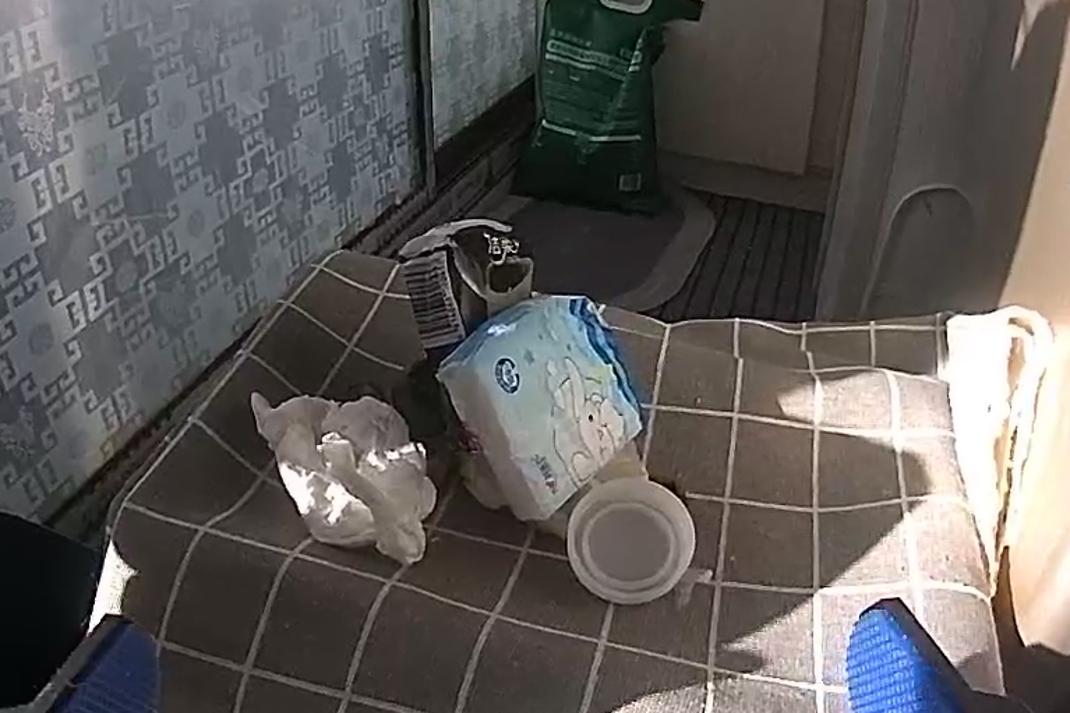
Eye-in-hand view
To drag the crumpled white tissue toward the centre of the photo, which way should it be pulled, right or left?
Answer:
Right.
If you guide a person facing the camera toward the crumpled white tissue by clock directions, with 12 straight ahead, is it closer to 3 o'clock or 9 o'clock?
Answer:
3 o'clock.
